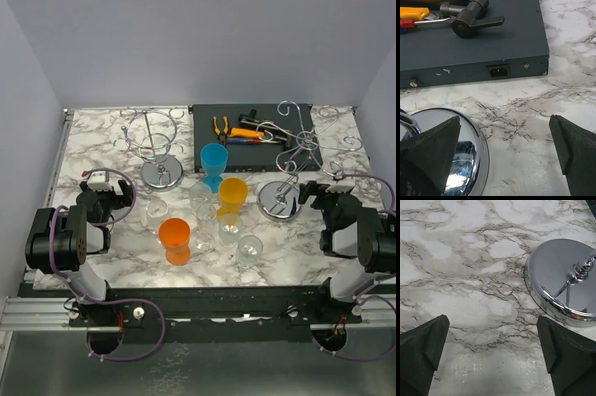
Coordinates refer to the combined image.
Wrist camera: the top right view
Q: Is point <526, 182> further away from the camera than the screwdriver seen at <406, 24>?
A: no
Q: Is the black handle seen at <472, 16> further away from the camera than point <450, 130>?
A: yes
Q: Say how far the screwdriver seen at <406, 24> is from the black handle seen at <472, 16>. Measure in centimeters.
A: 11.8 cm
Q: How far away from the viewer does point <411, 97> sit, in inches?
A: 10.5 in
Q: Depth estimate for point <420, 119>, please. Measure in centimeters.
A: 21.6 cm
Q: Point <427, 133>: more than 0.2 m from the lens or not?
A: no
